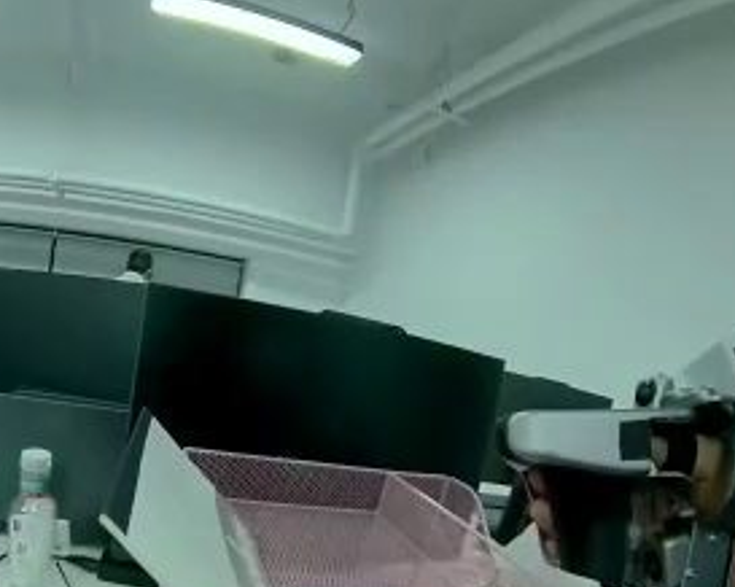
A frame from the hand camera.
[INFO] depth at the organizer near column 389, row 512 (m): 0.4
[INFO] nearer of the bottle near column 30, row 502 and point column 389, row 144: bottle near column 30, row 502
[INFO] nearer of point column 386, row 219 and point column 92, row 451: point column 92, row 451
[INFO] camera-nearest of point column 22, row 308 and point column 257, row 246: point column 22, row 308
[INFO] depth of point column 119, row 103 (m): 2.8
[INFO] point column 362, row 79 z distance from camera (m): 3.3
